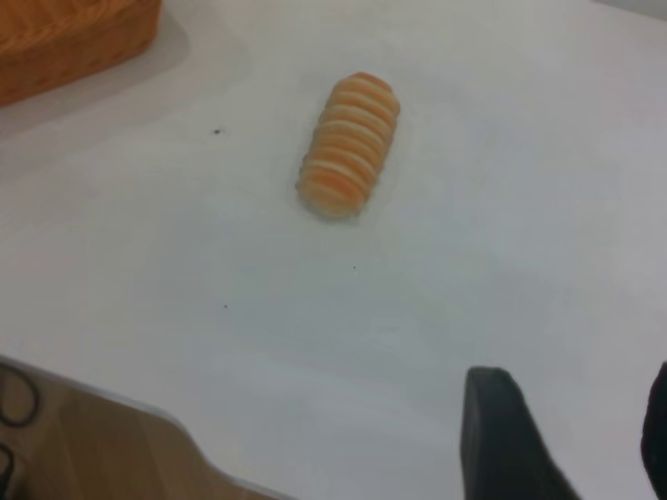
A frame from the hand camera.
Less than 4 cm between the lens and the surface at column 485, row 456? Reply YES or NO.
NO
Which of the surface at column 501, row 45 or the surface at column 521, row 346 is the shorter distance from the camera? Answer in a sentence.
The surface at column 521, row 346 is closest.
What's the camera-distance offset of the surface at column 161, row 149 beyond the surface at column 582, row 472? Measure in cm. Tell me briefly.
Roughly 11.5 cm farther from the camera.
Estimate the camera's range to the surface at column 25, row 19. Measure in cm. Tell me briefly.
57.7 cm.
